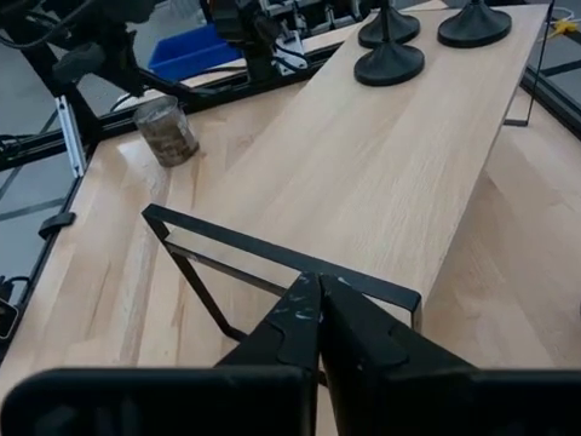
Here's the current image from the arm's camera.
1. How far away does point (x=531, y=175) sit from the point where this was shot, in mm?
That's 472 mm.
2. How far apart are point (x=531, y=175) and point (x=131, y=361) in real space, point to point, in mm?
Straight line: 506 mm.
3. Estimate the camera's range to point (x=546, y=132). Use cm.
Maybe 51.6 cm.
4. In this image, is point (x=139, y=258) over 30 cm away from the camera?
Yes
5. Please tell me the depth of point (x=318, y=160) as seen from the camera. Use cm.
I'd estimate 34.3 cm.
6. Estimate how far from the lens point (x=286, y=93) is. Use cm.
74.7 cm or so.
